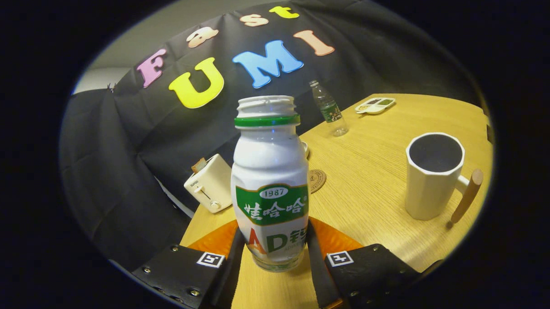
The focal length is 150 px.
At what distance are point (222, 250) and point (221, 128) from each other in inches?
29.35

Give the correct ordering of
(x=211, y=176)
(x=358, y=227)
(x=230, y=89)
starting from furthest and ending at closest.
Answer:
(x=230, y=89) > (x=211, y=176) > (x=358, y=227)

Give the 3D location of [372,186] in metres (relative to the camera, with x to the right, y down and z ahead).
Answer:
(0.178, 0.067, 0.217)

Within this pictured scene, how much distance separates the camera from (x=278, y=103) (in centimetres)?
7.9

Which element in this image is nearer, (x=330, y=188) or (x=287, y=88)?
(x=330, y=188)

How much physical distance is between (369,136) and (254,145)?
0.397 m

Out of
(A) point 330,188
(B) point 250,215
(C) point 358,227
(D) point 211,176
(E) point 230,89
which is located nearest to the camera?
(B) point 250,215

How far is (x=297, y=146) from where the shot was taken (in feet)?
0.287

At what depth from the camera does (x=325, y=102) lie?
1.386ft

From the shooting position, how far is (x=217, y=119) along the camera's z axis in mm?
719

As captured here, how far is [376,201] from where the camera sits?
18.6cm

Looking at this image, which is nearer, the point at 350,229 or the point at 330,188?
the point at 350,229

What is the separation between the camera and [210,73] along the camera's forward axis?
25.02 inches

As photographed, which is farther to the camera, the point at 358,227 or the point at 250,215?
the point at 358,227

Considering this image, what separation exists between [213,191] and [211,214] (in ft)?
0.324

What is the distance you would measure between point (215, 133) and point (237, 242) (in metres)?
0.740

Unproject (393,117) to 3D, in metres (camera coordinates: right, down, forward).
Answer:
(0.400, -0.145, 0.354)

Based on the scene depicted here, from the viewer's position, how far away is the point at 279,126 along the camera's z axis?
0.078 m

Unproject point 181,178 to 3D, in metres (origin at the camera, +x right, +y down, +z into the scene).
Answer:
(-0.586, 0.166, 0.768)

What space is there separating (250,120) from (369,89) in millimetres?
1097

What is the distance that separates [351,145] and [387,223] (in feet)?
0.918

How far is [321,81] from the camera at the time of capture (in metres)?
0.731

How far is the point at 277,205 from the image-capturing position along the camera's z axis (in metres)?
0.084
